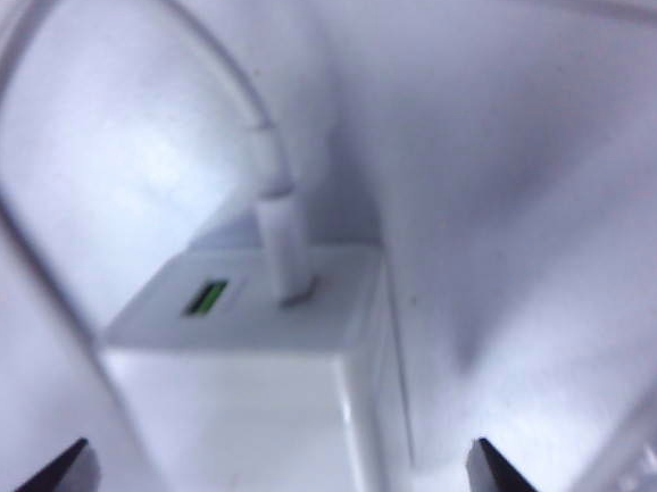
Please determine how far apart the surface at (158,175) and the surface at (291,109) are. Round it.
Answer: 0.03 meters.
Tell me how far into the scene the surface at (183,331) sits, measured from the camera. Round it.
Answer: 0.09 meters.
Measure how far the surface at (565,394) and the surface at (211,249) are from each other. Round it.
Answer: 0.08 meters.
the surface at (15,246) vs the surface at (114,43), which is further away
Answer: The surface at (15,246).
How distant is the surface at (15,246) from the surface at (183,331)? Round it.
Answer: 0.06 meters.
Say the depth of the surface at (565,394). Round it.
Answer: 0.11 meters.
Report the depth value at the surface at (158,175). Round it.
Answer: 0.10 meters.
